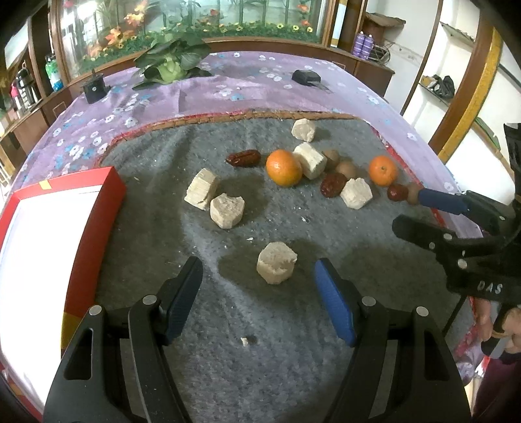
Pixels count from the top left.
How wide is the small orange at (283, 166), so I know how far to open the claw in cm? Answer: 2.8 centimeters
